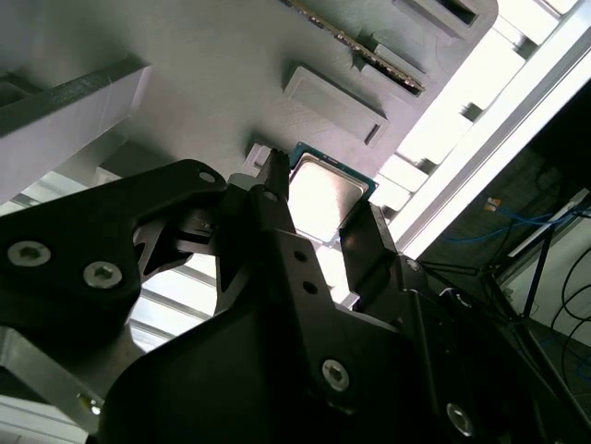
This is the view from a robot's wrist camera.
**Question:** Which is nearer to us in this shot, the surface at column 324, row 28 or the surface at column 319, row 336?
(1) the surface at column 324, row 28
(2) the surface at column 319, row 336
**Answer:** (2) the surface at column 319, row 336

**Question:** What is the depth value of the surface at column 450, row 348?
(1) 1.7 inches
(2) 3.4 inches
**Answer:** (2) 3.4 inches

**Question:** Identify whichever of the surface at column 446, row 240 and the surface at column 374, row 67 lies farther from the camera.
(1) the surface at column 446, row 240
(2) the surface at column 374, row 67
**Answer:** (1) the surface at column 446, row 240

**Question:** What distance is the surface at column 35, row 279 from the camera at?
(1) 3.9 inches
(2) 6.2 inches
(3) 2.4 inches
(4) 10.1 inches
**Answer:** (3) 2.4 inches

